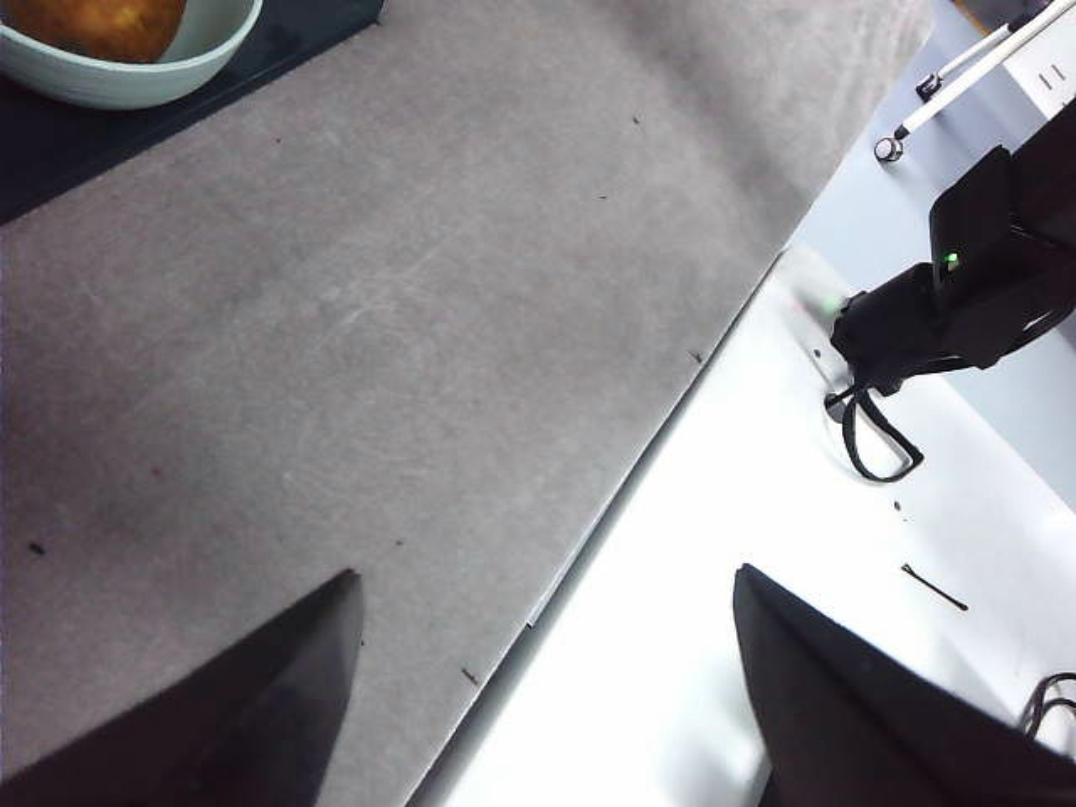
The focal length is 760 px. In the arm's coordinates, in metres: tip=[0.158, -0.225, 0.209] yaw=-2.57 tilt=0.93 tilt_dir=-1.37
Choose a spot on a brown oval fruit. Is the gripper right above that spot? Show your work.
Brown oval fruit: pixel (103, 29)
Where the gripper would land: (320, 709)
Error right in the image ≈ -0.124 m
Error up in the image ≈ 0.232 m
Image right, in the arm's axes = (cos(yaw), sin(yaw)) = (cos(-2.57), sin(-2.57)) = (-0.841, -0.541)
Image up, in the arm's axes = (-sin(yaw), cos(yaw)) = (0.541, -0.841)
Move = error right × image right + error up × image up = -0.124 × (-0.841, -0.541) + 0.232 × (0.541, -0.841) = (0.230, -0.128) m
Goal = tip + move = (0.158, -0.225) + (0.230, -0.128) = (0.388, -0.353) m
Length of the move = √(0.230² + (-0.128)²) = 0.263 m
Lined up (within 0.02 m)? 0.263 ≥ 0.02, so no
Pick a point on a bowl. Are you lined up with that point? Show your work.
Bowl: pixel (214, 26)
Where the gripper would land: (320, 709)
Error right in the image ≈ -0.088 m
Error up in the image ≈ 0.252 m
Image right, in the arm's axes = (cos(yaw), sin(yaw)) = (cos(-2.57), sin(-2.57)) = (-0.841, -0.541)
Image up, in the arm's axes = (-sin(yaw), cos(yaw)) = (0.541, -0.841)
Move = error right × image right + error up × image up = -0.088 × (-0.841, -0.541) + 0.252 × (0.541, -0.841) = (0.210, -0.164) m
Goal = tip + move = (0.158, -0.225) + (0.210, -0.164) = (0.368, -0.389) m
Length of the move = √(0.210² + (-0.164)²) = 0.266 m
Lined up (within 0.02 m)? 0.266 ≥ 0.02, so no
